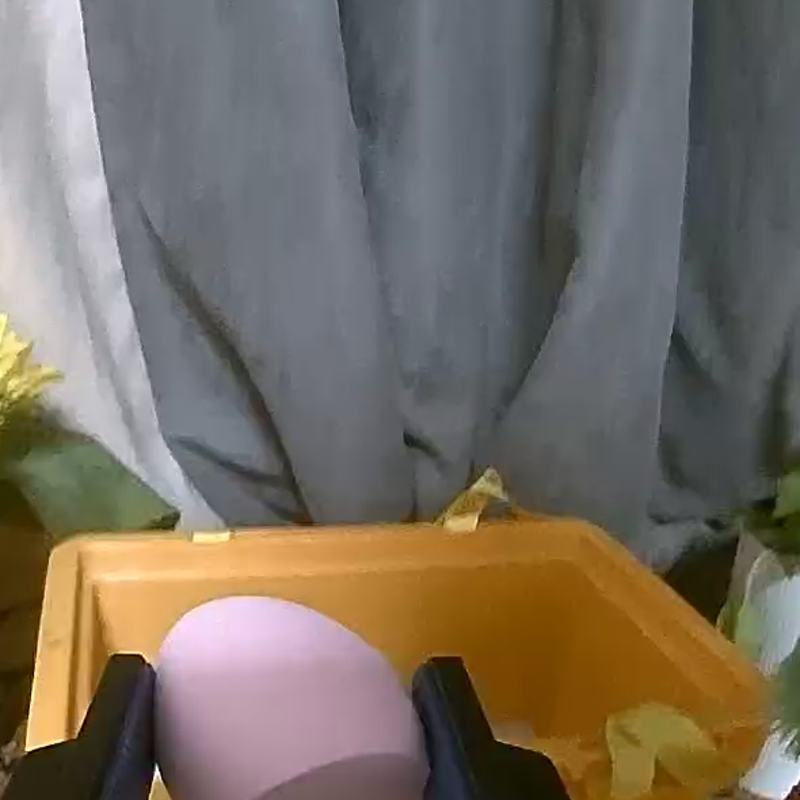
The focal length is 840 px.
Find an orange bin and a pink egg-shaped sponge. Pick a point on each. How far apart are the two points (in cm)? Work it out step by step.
Orange bin: at (560, 625), depth ≈ 45.0 cm
Pink egg-shaped sponge: at (289, 730), depth ≈ 10.2 cm
Difference across the image ≈ 16.7 cm
Depth difference = 45.0 - 10.2 = 34.8 cm
Straight-line distance = sqrt(difference across the image^2 + depth difference^2) = sqrt(16.7^2 + 34.8^2) = 38.6 cm
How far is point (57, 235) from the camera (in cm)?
44.5
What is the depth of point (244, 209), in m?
0.418
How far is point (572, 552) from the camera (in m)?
0.445
